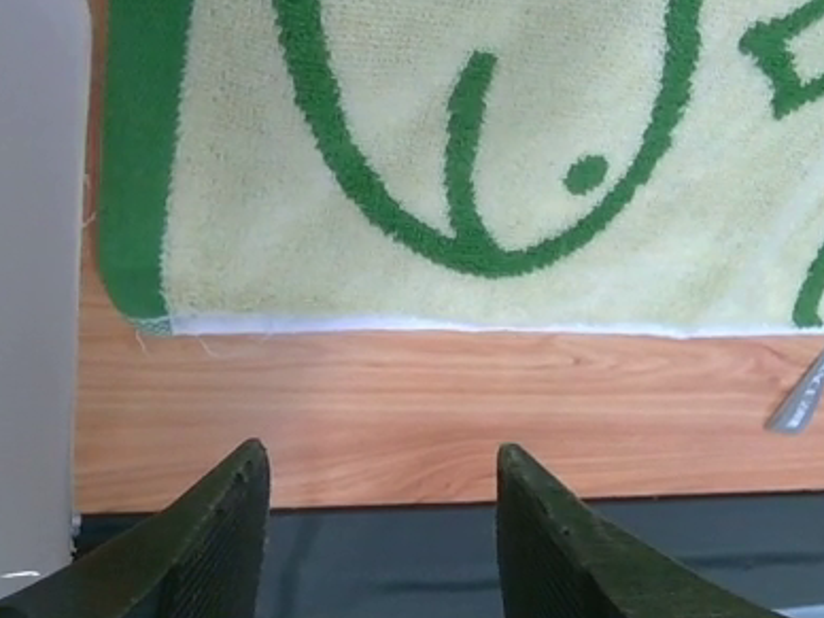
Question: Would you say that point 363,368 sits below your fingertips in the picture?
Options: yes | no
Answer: no

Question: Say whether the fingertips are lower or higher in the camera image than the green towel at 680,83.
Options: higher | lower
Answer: lower

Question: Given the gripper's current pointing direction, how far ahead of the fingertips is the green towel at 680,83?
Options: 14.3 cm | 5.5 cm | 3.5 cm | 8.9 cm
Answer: 8.9 cm

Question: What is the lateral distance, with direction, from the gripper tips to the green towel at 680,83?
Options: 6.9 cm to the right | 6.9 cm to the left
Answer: 6.9 cm to the right

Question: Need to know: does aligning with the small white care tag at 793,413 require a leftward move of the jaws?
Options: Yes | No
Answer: No

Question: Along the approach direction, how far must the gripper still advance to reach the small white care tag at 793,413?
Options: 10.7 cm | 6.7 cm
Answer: 10.7 cm

